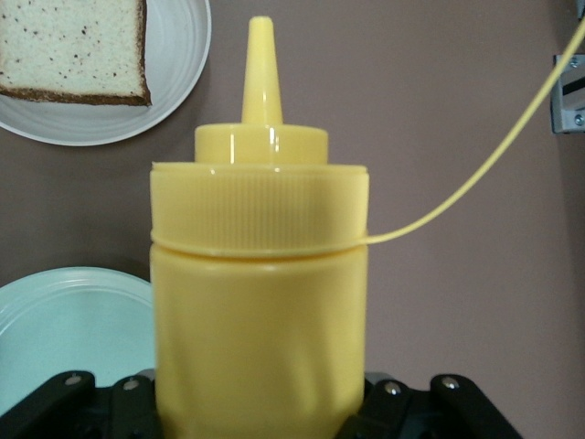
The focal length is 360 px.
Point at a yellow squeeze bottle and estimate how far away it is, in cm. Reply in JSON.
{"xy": [259, 253], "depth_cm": 7.2}
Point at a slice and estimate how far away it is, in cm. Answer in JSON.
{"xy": [68, 50], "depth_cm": 26.9}
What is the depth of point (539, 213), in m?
0.367
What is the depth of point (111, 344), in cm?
27.6
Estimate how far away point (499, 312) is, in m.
0.355
